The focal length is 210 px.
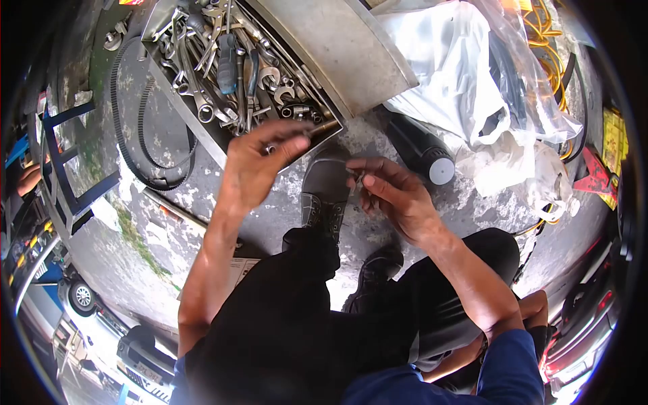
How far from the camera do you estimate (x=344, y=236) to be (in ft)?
1.94

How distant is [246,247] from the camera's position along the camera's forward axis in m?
0.61

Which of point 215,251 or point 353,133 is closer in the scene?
point 215,251

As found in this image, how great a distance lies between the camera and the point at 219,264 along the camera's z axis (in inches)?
10.81

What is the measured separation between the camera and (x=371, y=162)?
0.26m

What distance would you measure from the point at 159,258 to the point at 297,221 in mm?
796

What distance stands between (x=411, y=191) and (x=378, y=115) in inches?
9.01

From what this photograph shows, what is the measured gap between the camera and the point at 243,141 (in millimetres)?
215

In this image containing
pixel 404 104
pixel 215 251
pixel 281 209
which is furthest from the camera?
pixel 281 209

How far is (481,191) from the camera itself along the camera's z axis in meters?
0.32

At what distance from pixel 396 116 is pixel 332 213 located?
24.7 cm

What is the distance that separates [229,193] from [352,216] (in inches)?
15.14

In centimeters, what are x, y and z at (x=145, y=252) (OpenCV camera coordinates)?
(-89.1, 23.6, 78.8)

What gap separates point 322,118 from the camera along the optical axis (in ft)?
1.16

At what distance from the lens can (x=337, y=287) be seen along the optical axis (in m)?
0.72

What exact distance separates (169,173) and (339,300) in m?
0.76

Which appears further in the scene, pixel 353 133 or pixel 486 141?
pixel 353 133

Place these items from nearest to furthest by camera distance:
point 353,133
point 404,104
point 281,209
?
point 404,104, point 353,133, point 281,209

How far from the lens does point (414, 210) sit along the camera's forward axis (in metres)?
0.24

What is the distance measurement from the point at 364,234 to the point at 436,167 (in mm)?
381

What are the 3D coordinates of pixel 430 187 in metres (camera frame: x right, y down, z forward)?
(0.289, -0.049, 0.478)

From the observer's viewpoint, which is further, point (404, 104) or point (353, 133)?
point (353, 133)

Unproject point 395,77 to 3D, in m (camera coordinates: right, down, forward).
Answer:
(0.122, -0.203, 0.264)
